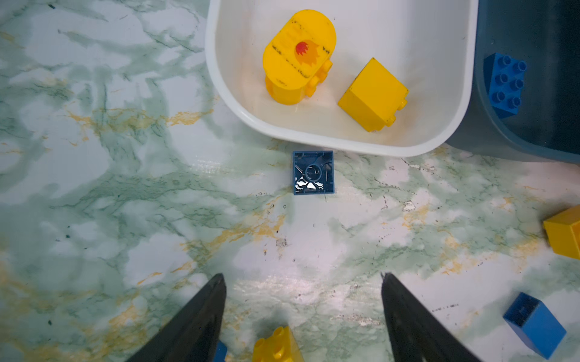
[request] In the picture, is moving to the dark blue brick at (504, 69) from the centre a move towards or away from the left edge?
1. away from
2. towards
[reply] 1. away from
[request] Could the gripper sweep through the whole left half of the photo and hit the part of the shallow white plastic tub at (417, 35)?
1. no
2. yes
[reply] 1. no
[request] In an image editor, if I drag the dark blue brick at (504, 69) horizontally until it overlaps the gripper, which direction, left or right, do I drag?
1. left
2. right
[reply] 1. left
